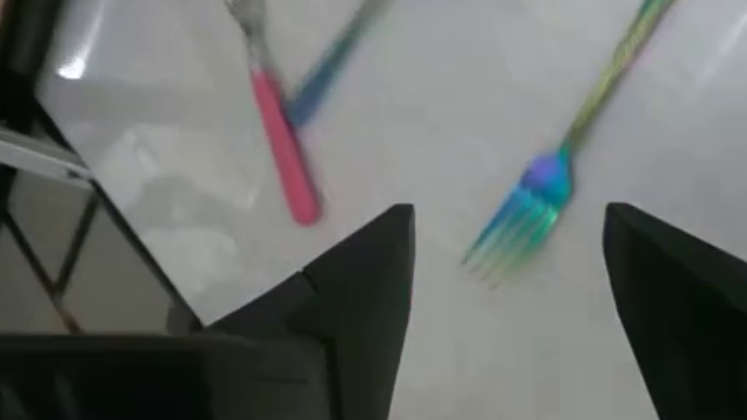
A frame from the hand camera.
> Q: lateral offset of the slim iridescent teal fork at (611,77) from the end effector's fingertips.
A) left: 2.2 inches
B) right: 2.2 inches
B
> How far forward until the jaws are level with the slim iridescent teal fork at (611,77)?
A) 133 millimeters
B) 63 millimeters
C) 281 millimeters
A
